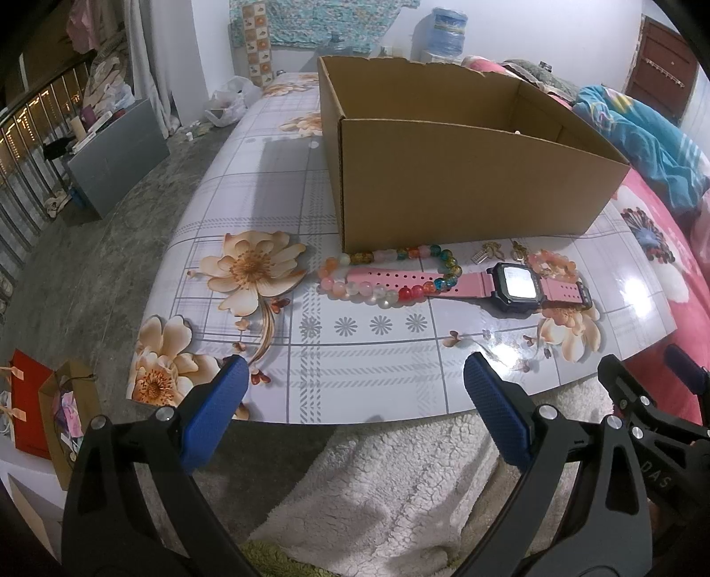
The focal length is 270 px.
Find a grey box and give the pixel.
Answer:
[116,156]

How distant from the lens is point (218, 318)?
0.591 ft

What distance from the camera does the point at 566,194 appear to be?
0.18 m

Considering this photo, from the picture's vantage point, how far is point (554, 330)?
0.600 feet

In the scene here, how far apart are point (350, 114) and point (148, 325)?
331mm

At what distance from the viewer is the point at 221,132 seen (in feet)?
4.20

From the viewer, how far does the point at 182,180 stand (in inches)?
40.84

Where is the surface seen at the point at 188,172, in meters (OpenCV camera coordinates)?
(-0.826, -0.540, 1.070)

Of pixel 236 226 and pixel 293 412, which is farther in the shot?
pixel 236 226

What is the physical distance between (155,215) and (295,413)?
1.19m

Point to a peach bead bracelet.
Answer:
(554, 263)

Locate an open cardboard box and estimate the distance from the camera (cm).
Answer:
(465,186), 16.9 cm

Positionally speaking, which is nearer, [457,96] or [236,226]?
[236,226]

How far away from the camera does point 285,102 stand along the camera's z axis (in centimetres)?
40.8

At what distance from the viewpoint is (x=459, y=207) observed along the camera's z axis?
0.19 m

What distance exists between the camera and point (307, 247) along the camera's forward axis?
222 millimetres

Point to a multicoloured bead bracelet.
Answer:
(385, 275)

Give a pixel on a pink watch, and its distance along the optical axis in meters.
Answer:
(515, 284), 0.189 meters

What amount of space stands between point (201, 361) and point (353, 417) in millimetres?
109

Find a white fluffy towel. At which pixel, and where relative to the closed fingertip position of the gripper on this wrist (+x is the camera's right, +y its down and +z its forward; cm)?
[376,488], offset (1.3, 10.0, 1.0)

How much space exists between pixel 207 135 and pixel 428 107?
1515 millimetres

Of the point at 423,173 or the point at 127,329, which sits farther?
the point at 127,329

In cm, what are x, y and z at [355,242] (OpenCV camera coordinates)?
(-0.1, -3.1, 20.5)
